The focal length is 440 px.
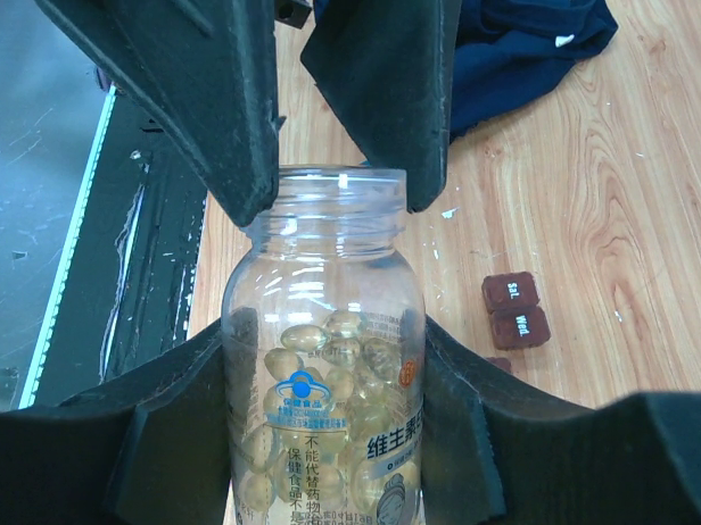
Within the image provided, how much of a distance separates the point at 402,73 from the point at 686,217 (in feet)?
1.24

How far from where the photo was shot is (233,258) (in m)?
0.39

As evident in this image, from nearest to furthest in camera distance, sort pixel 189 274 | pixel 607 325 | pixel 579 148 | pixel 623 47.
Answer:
pixel 607 325, pixel 189 274, pixel 579 148, pixel 623 47

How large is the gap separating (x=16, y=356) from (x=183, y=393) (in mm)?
380

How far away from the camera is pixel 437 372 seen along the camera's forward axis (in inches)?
3.74

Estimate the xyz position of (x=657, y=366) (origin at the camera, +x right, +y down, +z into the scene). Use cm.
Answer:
(23.4, 8.0, 33.6)

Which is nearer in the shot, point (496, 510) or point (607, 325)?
point (496, 510)

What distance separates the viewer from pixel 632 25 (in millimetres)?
477

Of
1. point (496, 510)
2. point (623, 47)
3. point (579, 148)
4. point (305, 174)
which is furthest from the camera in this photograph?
point (623, 47)

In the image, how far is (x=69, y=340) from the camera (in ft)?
1.21

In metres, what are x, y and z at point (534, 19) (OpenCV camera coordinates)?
(0.169, -0.223, 0.402)

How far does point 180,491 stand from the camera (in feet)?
0.27

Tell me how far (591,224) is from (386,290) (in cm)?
35.9

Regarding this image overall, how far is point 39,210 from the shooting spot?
42.2cm

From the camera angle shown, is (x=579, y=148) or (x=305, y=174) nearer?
(x=305, y=174)

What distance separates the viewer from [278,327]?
0.09 m

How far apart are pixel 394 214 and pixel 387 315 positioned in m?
0.02

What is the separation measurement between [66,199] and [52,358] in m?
0.16

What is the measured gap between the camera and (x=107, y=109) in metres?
0.47

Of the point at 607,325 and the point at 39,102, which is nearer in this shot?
the point at 607,325

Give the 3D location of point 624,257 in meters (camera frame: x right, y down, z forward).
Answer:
(0.231, -0.004, 0.372)

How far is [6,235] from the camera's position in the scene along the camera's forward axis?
16.26 inches

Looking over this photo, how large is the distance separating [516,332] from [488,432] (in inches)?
11.37
